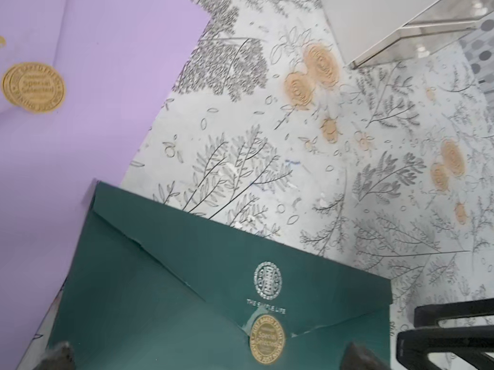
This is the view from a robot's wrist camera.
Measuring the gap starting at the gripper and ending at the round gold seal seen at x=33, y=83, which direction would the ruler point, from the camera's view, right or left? Left.
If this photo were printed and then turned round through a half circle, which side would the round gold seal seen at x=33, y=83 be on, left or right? Right.
